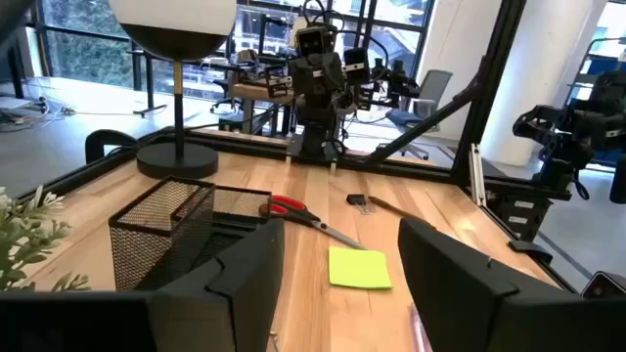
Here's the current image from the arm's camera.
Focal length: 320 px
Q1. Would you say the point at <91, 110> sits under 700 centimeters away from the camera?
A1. yes

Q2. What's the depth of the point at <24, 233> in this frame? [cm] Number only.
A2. 16.8

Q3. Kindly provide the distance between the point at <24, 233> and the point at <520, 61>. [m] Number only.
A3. 5.398

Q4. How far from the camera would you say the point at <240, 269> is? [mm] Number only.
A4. 69

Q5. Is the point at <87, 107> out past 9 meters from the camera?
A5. no

